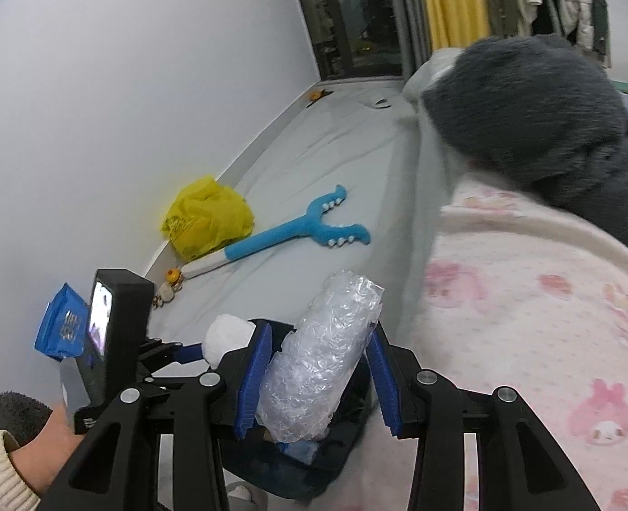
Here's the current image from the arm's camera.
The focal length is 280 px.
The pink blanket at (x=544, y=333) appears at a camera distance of 13.0 centimetres.
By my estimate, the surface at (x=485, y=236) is 20.1 centimetres from the camera.
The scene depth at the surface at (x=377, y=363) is 8.9 centimetres.
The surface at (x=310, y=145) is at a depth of 133.2 centimetres.
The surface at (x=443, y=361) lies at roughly 15.4 centimetres from the camera.
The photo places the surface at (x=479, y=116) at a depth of 19.1 centimetres.
